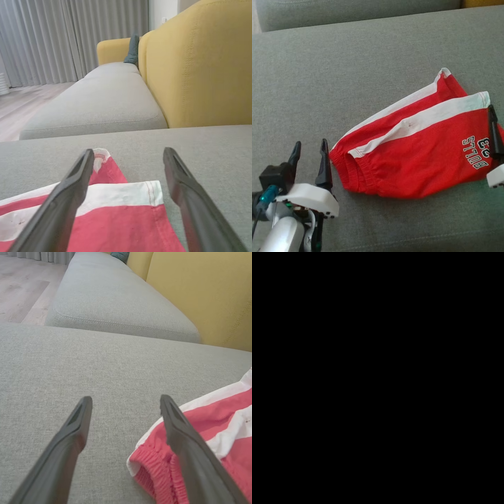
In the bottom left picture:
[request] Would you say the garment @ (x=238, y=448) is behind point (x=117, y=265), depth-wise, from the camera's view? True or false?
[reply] False
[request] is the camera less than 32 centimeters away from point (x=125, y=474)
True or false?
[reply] True
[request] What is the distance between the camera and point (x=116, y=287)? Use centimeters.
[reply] 75.3 centimeters
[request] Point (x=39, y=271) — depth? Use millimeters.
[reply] 2350 millimeters
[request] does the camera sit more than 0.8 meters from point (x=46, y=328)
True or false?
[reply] False
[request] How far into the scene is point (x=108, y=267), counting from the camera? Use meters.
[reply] 1.219 meters
